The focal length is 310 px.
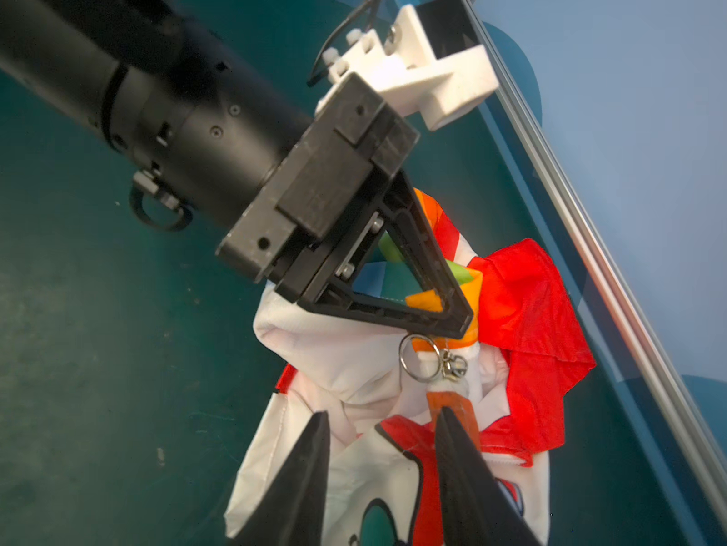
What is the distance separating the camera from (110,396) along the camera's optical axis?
226mm

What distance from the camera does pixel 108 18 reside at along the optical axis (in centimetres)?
6.7

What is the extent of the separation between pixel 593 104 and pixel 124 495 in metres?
0.72

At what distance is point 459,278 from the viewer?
0.505ft

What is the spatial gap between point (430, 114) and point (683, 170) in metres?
0.48

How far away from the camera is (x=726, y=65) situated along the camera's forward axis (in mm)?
349

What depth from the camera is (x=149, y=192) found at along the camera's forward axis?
10.9 centimetres

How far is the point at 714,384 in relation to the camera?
0.39 m

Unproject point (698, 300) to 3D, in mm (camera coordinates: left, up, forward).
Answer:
(-450, -35, 394)

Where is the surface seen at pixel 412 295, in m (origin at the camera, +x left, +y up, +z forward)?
(-0.025, -0.010, 0.154)

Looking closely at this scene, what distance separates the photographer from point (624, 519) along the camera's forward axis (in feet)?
1.25

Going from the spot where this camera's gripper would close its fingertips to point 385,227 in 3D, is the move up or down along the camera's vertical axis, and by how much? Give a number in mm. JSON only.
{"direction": "up", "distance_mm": 62}

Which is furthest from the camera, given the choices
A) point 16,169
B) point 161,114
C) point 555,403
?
point 555,403

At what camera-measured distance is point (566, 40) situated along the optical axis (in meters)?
0.50

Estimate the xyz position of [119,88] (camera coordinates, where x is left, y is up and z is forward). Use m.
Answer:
(0.074, 0.053, 0.092)

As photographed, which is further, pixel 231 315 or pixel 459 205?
pixel 459 205

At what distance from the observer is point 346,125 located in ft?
0.29

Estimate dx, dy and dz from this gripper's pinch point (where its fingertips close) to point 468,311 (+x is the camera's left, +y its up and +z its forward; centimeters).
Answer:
(-4.8, 2.7, 4.9)

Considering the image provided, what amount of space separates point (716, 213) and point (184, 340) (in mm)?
625

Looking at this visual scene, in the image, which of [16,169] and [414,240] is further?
[16,169]

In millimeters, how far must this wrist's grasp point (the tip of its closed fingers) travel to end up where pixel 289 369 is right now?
196

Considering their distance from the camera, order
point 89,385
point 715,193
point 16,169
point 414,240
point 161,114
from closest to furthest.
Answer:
point 161,114 < point 414,240 < point 89,385 < point 16,169 < point 715,193

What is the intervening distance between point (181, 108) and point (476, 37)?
137mm

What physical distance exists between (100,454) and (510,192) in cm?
62.3

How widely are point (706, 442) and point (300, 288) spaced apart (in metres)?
0.55

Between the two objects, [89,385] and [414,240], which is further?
[89,385]

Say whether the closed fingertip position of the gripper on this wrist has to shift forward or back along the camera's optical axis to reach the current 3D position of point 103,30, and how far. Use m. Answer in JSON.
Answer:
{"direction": "back", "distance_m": 0.028}
